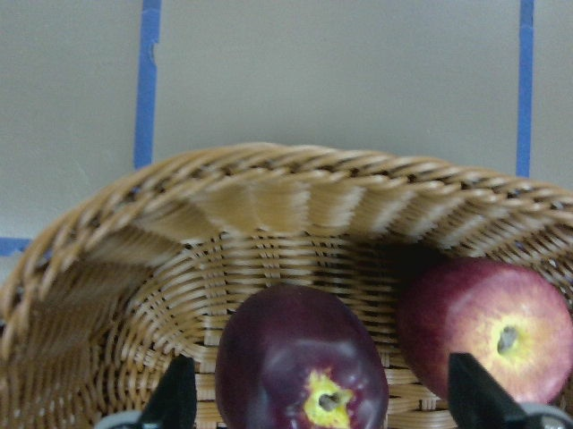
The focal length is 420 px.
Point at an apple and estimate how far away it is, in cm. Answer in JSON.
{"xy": [299, 364], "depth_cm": 16.6}
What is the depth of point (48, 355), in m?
0.175
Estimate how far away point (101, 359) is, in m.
0.207
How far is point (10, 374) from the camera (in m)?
0.156
